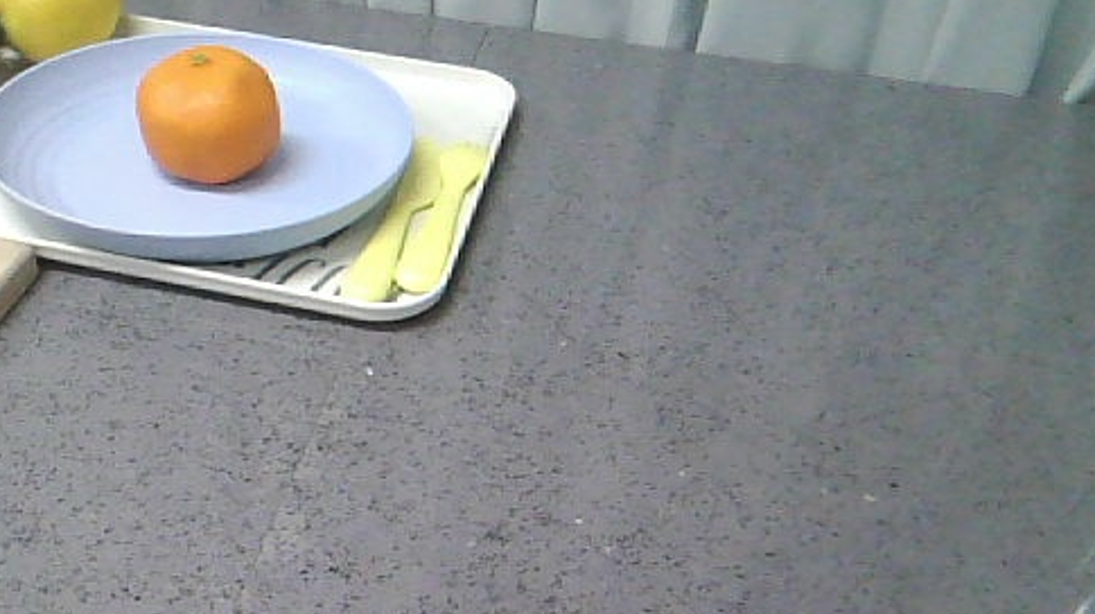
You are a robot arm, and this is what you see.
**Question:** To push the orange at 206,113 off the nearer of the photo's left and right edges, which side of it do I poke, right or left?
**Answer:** Right.

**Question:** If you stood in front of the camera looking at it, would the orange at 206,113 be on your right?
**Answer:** Yes.

